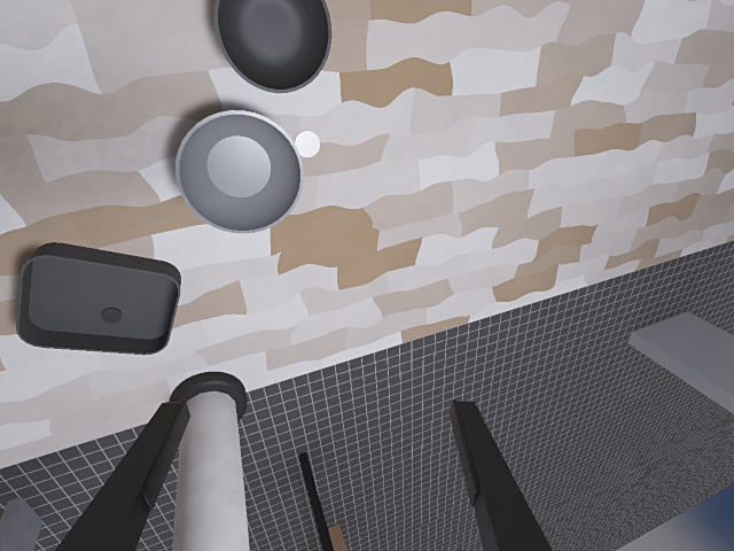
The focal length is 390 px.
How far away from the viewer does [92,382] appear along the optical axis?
0.430m

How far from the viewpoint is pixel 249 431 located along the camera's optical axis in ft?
4.733

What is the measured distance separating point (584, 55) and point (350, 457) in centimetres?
168.1

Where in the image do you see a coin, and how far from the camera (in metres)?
[307,144], 0.393 metres

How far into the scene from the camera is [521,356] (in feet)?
6.039

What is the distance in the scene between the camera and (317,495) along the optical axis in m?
1.444

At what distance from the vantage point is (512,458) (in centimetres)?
227.8

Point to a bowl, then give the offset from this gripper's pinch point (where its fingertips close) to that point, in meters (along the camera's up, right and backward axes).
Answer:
(239,171), offset (0.144, -0.108, -0.249)

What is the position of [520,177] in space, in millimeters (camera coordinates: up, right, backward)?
(127, 198, -511)

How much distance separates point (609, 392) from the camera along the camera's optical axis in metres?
2.331

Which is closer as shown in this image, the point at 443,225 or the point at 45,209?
the point at 45,209

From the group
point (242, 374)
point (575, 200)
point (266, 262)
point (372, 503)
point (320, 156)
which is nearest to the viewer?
point (320, 156)

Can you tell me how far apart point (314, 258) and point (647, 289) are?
6.890ft

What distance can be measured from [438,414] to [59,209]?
5.709ft

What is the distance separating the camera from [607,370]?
2.199 m

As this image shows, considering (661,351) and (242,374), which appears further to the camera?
(661,351)

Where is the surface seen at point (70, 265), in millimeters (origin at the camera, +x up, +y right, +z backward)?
(9, -275, -366)

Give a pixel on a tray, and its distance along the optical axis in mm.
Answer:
[86, 290], 381 mm

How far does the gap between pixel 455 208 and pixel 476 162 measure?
0.195 feet

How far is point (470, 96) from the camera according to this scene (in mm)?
434
